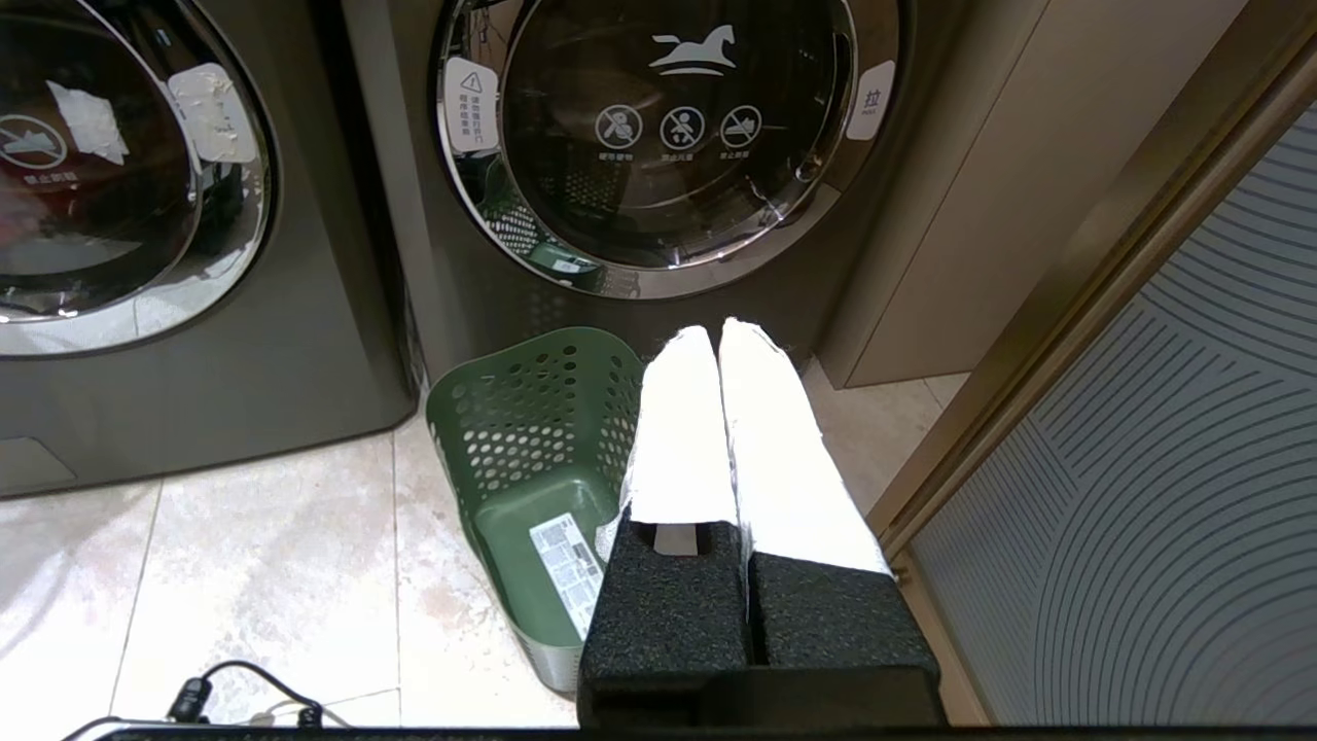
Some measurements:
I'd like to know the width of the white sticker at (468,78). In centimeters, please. 5 centimeters.
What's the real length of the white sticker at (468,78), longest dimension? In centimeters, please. 9 centimeters.
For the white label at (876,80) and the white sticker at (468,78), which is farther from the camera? The white label.
